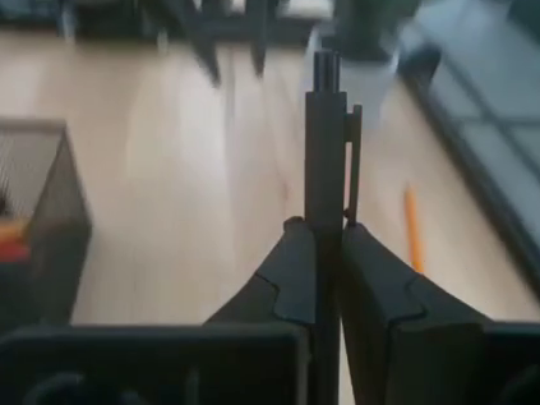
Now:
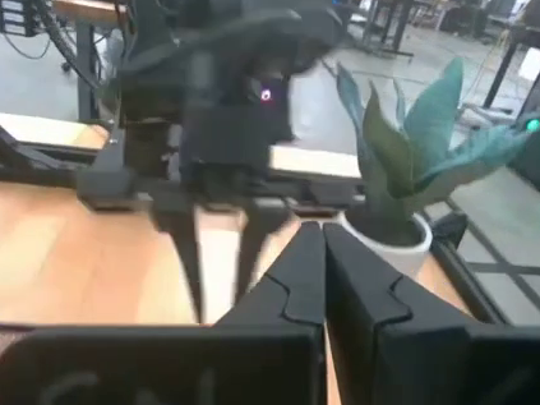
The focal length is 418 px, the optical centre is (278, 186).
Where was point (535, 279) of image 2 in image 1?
[523, 133]
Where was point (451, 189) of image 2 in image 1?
[416, 3]
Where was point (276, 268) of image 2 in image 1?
on the gripper
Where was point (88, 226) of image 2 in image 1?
[74, 65]
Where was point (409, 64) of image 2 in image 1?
out of view
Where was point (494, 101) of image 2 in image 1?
out of view
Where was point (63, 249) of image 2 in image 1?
[51, 87]
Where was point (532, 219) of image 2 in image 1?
[528, 73]
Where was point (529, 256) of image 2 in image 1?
[519, 109]
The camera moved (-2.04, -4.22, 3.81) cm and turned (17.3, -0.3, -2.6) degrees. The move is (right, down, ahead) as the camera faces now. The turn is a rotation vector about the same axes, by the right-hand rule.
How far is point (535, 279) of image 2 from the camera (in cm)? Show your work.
Same point in image 1: (523, 133)
Lens distortion: small
Without the rotation = (523, 133) rotated by (-17.3, 0.3, 2.6) degrees = (528, 272)
Parallax in x = 528 - 535 = -7 px, too small to triangulate
Depth ≈ 199.3 cm
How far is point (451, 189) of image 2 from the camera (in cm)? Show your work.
Same point in image 1: (416, 3)
Lens distortion: small
Without the rotation = (416, 3) rotated by (-17.3, 0.3, 2.6) degrees = (413, 145)
Parallax in y = 145 - 189 = -44 px
Pixels from centre = 145 - 186 = -41 px
Depth = (focal length × move down - pixels from centre × move ahead) / parallax = (418 × (-4.22) - (-41) × 3.81) / (-44) = (-1763.96 - (-156.21)) / (-44) = -1607.75 / (-44) = 36.5 cm
